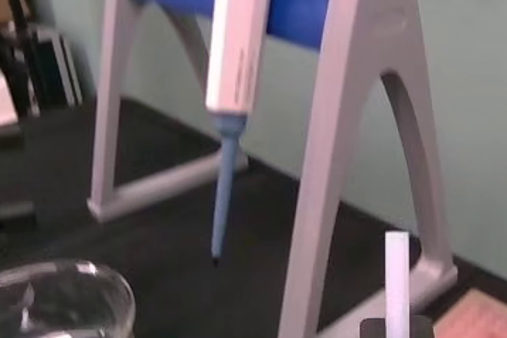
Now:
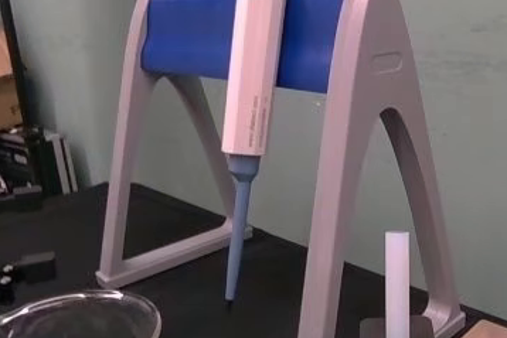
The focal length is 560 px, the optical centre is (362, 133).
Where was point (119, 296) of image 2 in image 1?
[93, 269]
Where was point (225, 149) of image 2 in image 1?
[209, 104]
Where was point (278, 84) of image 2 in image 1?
[268, 32]
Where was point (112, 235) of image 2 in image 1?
[102, 164]
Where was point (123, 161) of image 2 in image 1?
[110, 94]
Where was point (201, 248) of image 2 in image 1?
[193, 179]
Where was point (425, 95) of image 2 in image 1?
[434, 21]
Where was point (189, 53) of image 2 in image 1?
out of view
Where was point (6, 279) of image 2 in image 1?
out of view
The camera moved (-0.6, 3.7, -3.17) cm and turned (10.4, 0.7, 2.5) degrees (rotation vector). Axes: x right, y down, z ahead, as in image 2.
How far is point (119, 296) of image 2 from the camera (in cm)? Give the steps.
Same point in image 1: (93, 269)
Lens distortion: small
Without the rotation = (93, 269) rotated by (-10.4, -0.7, -2.5) degrees = (75, 397)
Disparity in y = 397 - 296 = 101 px
Pixels from centre = 397 - 133 = 264 px
Depth = (focal length × move down - pixels from centre × move ahead) / disparity = (560 × 3.7 - 264 × (-3.17)) / 101 = (2072 - (-836.88)) / 101 = 2908.88 / 101 = 28.8 cm
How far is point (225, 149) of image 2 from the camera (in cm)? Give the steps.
Same point in image 1: (209, 104)
Lens distortion: small
Without the rotation = (209, 104) rotated by (-10.4, -0.7, -2.5) degrees = (201, 213)
Disparity in y = 213 - 149 = 64 px
Pixels from centre = 213 - 133 = 80 px
Depth = (focal length × move down - pixels from centre × move ahead) / disparity = (560 × 3.7 - 80 × (-3.17)) / 64 = (2072 - (-253.6)) / 64 = 2325.6 / 64 = 36.3 cm
